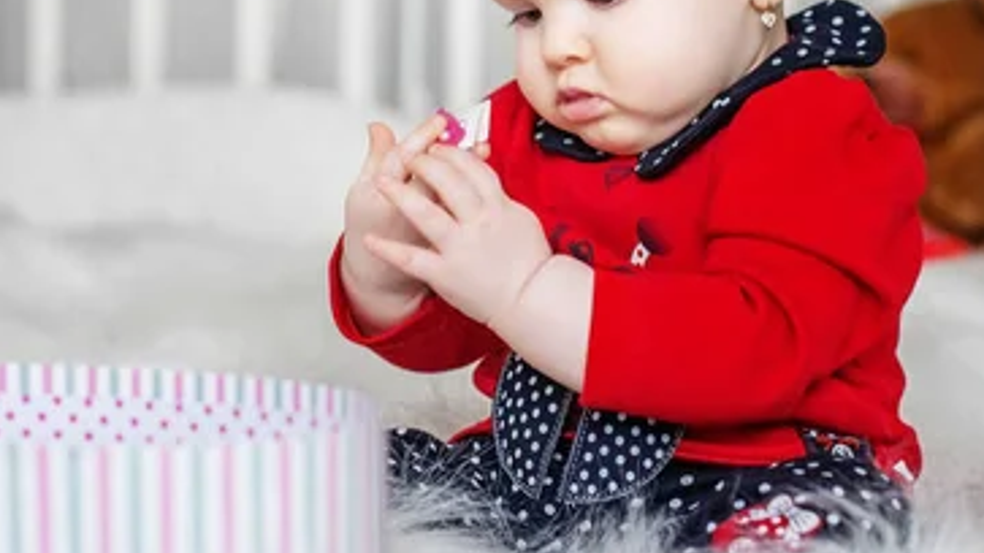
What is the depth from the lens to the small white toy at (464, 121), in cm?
97.6
